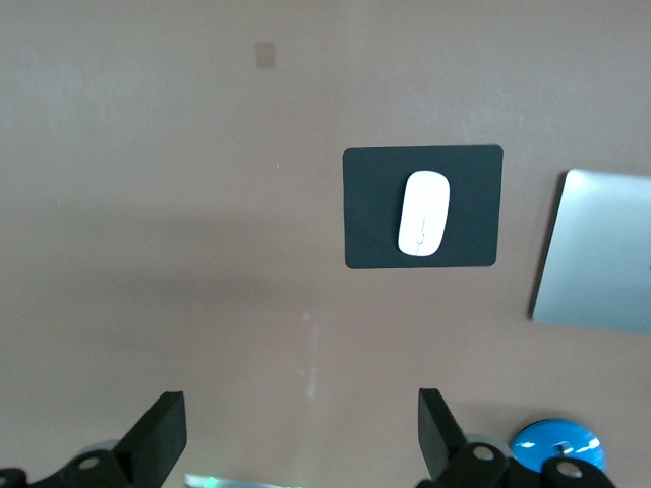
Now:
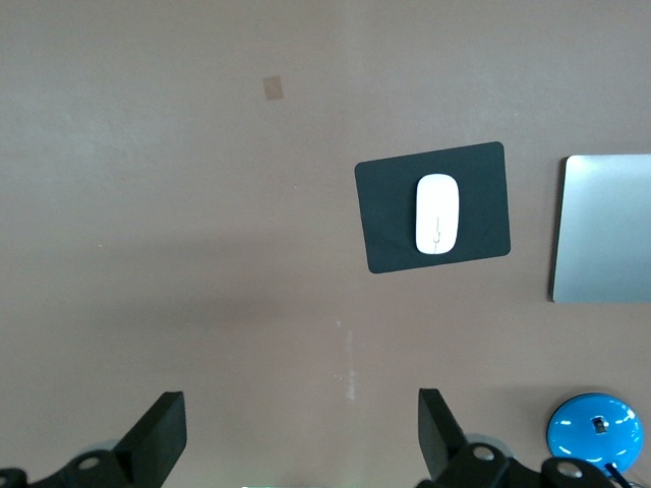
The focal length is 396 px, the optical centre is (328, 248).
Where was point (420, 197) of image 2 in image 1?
[408, 194]
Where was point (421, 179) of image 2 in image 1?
[412, 174]
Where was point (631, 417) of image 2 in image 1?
[592, 447]
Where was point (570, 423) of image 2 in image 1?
[531, 446]
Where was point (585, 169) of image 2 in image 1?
[584, 186]
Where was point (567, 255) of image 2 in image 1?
[553, 274]
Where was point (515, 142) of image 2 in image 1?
[515, 148]
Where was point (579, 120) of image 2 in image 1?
[585, 133]
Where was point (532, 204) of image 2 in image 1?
[524, 216]
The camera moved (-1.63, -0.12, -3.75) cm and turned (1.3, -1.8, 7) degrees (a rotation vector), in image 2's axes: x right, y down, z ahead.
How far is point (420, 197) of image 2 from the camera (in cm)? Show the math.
Match in image 1: (408, 194)
Lens distortion: small
Corrected for the turn = (408, 194) rotated by (-1.3, 1.8, -7) degrees = (414, 193)
Shift in x = 414 - 420 = -6 px, too small to triangulate
Depth by eye ≈ 54.3 cm
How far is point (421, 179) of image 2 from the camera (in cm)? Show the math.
Match in image 1: (412, 174)
Lens distortion: small
Corrected for the turn = (412, 174) rotated by (-1.3, 1.8, -7) degrees = (416, 172)
Shift in y = 172 - 179 = -7 px, too small to triangulate
Depth by eye ≈ 54.5 cm
